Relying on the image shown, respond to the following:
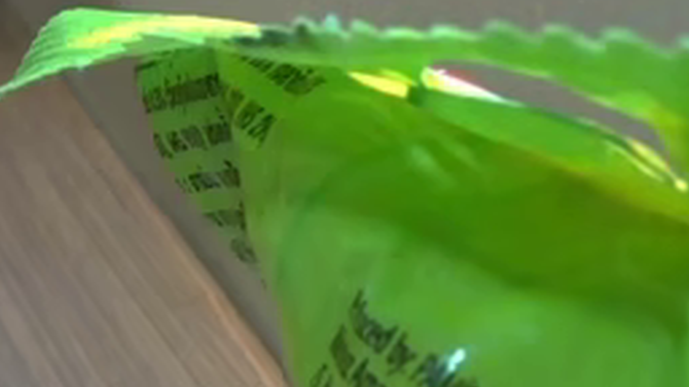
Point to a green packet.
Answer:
(569, 372)

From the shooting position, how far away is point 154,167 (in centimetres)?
50.7

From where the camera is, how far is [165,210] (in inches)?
19.14

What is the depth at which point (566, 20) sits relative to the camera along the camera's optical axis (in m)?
0.245

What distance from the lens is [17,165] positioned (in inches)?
19.49

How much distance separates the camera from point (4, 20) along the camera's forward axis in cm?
68.6

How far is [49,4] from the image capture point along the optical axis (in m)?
0.658

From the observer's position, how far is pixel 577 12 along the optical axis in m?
0.241

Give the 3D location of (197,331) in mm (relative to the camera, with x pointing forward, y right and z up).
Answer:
(398, -60, -59)

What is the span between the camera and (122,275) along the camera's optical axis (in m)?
0.425
